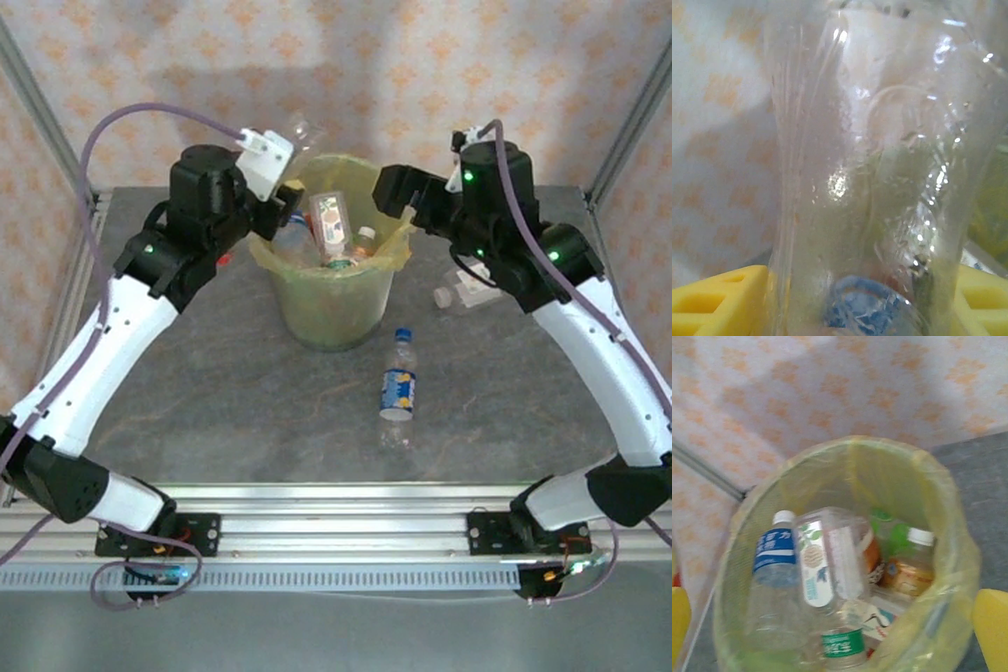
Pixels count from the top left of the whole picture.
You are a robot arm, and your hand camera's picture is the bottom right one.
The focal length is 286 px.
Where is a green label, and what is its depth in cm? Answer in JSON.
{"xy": [842, 643], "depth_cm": 25.4}
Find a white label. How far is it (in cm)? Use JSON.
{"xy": [815, 578], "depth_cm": 26.2}
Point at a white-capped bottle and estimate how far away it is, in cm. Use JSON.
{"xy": [769, 610], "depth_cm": 28.0}
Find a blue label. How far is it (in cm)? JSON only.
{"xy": [774, 555], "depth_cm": 31.0}
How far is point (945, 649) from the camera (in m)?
0.18
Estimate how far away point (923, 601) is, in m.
0.19
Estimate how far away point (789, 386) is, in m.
0.55
